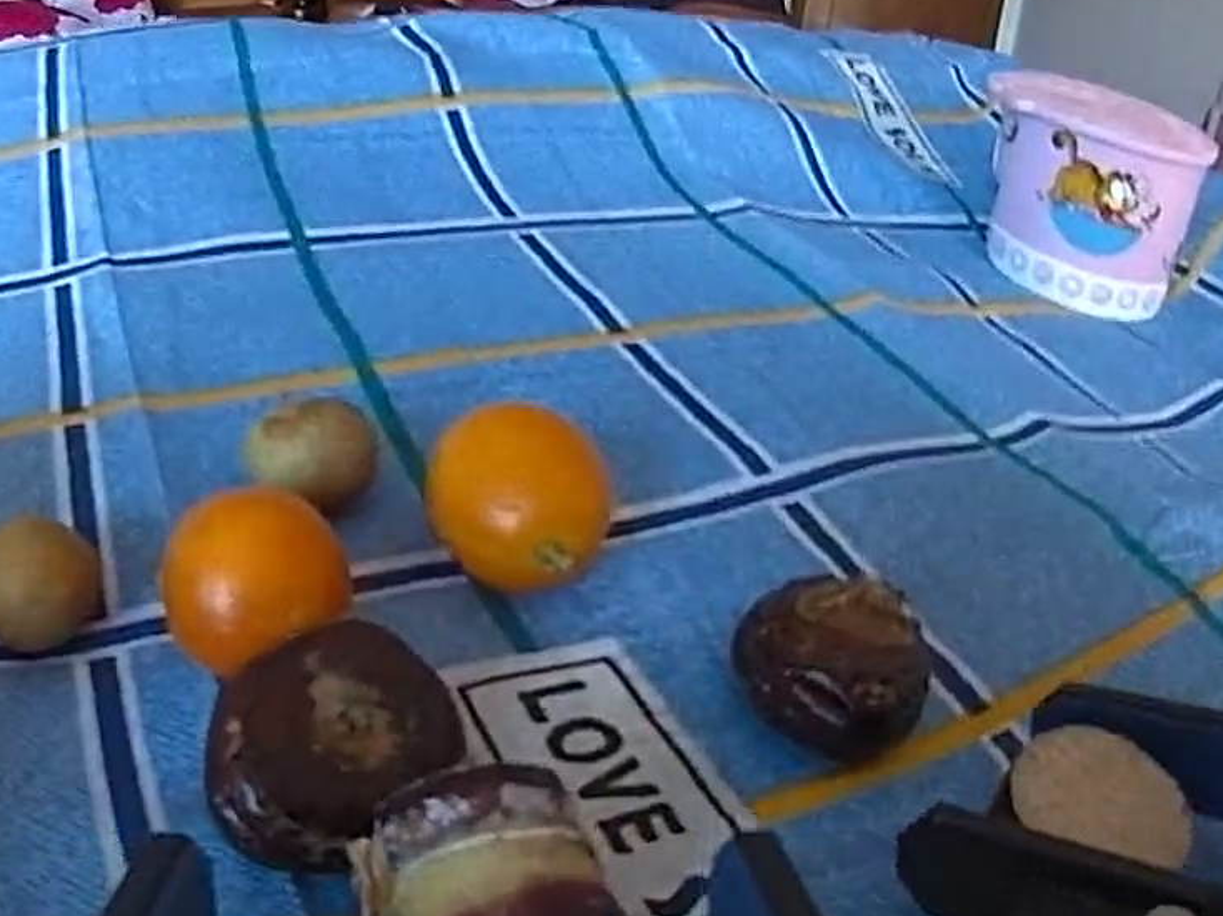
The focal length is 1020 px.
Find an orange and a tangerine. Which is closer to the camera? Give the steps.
Orange: pixel (512, 482), depth ≈ 19.0 cm
Tangerine: pixel (254, 572), depth ≈ 16.9 cm
Comparison: 16.9 < 19.0
Answer: tangerine
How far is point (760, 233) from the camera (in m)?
0.349
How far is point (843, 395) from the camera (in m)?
0.268
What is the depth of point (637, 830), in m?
0.161
